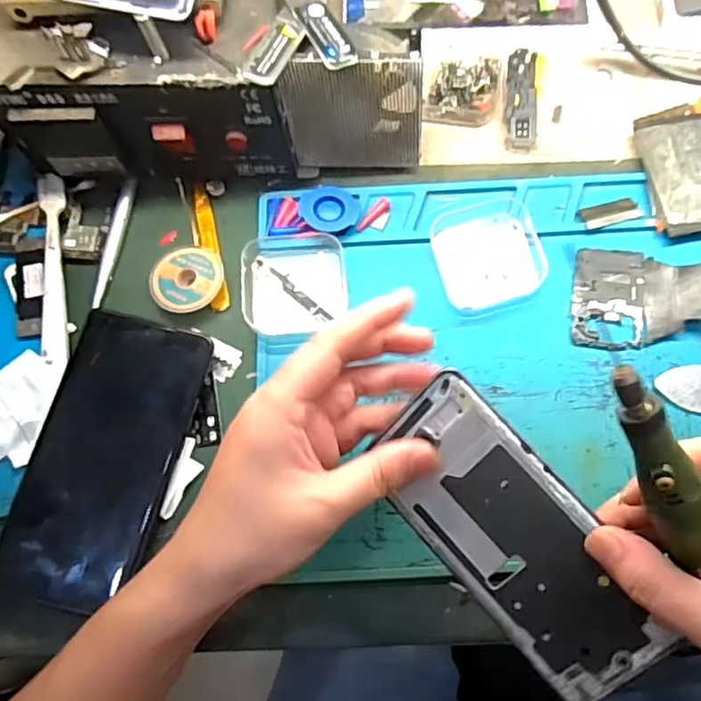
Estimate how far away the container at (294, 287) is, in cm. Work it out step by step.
Edges: (241, 286), (347, 286)
Actual size across the view ≈ 6.6 cm
Size in pixels = 347 − 241 = 106 px
Focal length ≈ 590 px
Distance from the camera = focal length × actual size ÷ size in pixels = 590 × 6.6 ÷ 106 = 36.7 cm
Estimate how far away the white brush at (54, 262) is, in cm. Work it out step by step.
Edges: (52, 175), (55, 365)
Actual size across the view ≈ 11.8 cm
Size in pixels = √((55 − 52)² + (365 − 175)²) = 190 px
Distance from the camera = focal length × actual size ÷ size in pixels = 590 × 11.8 ÷ 190 = 36.6 cm
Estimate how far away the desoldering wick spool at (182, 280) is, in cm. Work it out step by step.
Edges: (148, 282), (226, 283)
Actual size across the view ≈ 4.9 cm
Size in pixels = √((226 − 148)² + (283 − 282)²) = 78 px
Distance from the camera = focal length × actual size ÷ size in pixels = 590 × 4.9 ÷ 78 = 37.1 cm
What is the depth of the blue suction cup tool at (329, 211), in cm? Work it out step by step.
Edges: (297, 211), (362, 211)
Actual size across the view ≈ 4.1 cm
Size in pixels = 362 − 297 = 65 px
Distance from the camera = focal length × actual size ÷ size in pixels = 590 × 4.1 ÷ 65 = 37.2 cm
